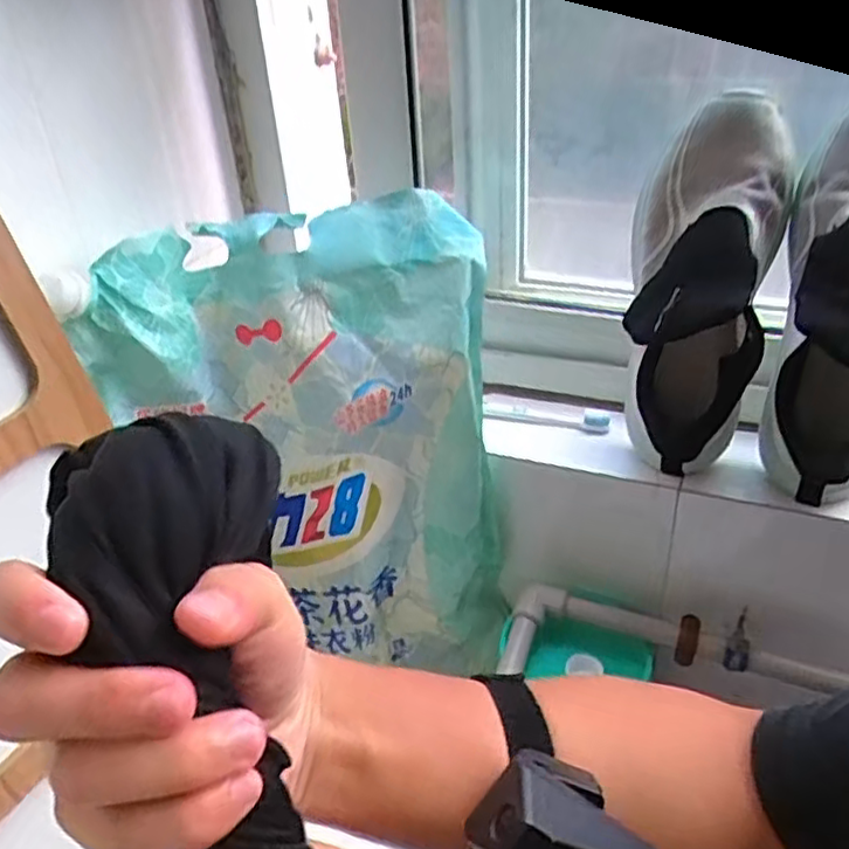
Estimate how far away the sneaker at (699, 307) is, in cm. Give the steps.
Edge pixels: (740, 88), (667, 475)
Real size parallel to the image plane: about 28.6 cm
Size in the image = sqrt((740 - 667)^2 + (475 - 88)^2) = 394 px
Focal length: about 750 px
Distance = focal length * real size / size in the image = 750 * 28.6 / 394 = 54.4 cm
